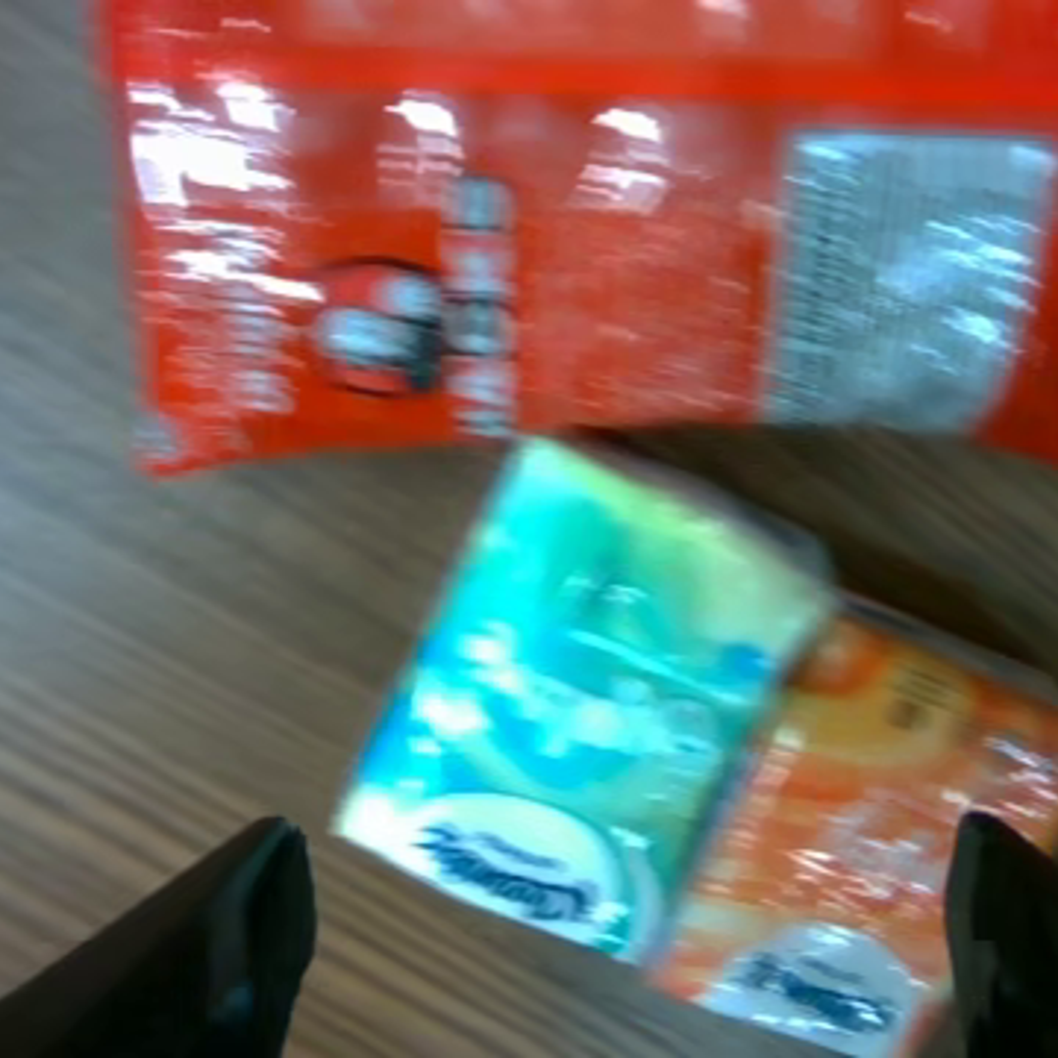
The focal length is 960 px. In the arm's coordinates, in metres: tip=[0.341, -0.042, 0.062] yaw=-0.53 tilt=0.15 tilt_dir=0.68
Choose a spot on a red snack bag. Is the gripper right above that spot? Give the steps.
Red snack bag: pixel (521, 216)
Where the gripper would land: (608, 670)
Gap right in the image ≈ -0.011 m
Gap up in the image ≈ 0.062 m
Image right, in the arm's axes = (cos(yaw), sin(yaw)) = (cos(-0.53), sin(-0.53)) = (0.863, -0.506)
Image up, in the arm's axes = (-sin(yaw), cos(yaw)) = (0.506, 0.863)
Move = gap right · image right + gap up · image up = -0.011 · (0.863, -0.506) + 0.062 · (0.506, 0.863) = (0.022, 0.059) m
Target = tip + move = (0.341, -0.042) + (0.022, 0.059) = (0.363, 0.017) m
Length of the move = √(0.022² + 0.059²) = 0.063 m
Lined up (within 0.02 m)? 0.063 ≥ 0.02, so no
